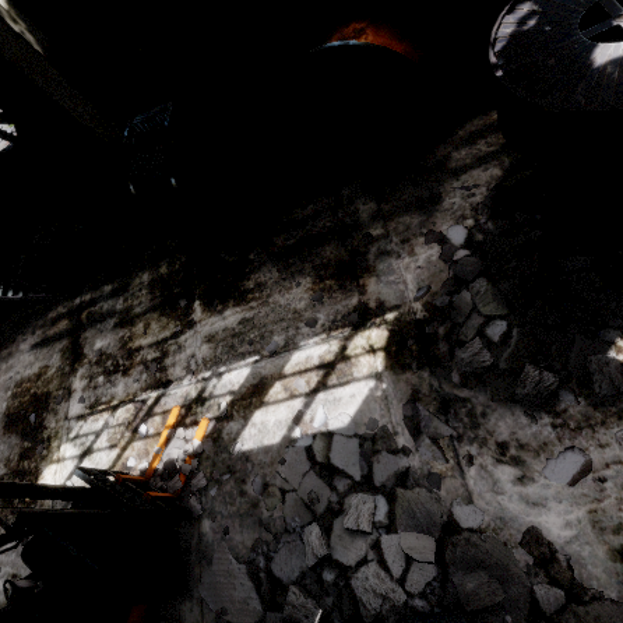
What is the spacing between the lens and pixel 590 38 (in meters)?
4.08

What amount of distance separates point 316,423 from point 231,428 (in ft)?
4.16

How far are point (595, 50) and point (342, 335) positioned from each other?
385 centimetres

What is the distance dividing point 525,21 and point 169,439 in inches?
260

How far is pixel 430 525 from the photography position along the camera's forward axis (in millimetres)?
4787

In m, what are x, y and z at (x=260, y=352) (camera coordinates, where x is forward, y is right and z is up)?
(6.39, -0.76, -0.58)

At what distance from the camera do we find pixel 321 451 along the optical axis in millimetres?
5510

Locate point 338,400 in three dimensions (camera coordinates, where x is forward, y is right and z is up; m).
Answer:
(5.66, 0.31, -1.08)

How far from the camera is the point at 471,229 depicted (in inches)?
227

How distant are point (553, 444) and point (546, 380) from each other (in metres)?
0.61

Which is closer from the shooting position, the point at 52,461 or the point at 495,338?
the point at 495,338

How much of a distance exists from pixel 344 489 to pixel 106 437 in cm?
404

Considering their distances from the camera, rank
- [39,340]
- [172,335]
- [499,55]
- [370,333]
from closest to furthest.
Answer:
[499,55] < [370,333] < [172,335] < [39,340]

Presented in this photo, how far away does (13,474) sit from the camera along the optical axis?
24.9 ft

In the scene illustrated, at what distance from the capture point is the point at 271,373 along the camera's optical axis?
20.3ft

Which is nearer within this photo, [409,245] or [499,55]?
[499,55]

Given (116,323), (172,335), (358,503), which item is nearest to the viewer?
(358,503)

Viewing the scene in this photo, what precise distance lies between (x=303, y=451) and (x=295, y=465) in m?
0.19

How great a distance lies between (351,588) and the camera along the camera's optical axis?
15.2 ft

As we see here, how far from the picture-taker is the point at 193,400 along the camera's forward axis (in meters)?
6.57

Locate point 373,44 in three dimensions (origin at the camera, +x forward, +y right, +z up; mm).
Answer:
(4874, 675, 2982)

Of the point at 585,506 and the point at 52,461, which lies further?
the point at 52,461

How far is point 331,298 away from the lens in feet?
20.5
